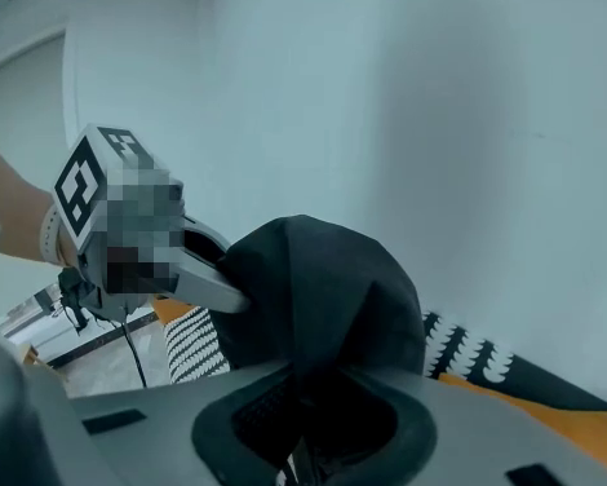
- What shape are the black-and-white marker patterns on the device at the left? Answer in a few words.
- square
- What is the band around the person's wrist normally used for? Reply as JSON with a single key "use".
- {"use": "worn on the wrist, as a watch strap or bracelet"}
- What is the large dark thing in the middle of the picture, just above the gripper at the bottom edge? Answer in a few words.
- a piece of black fabric
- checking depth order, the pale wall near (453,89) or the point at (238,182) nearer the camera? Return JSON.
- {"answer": "pale wall near (453,89)"}
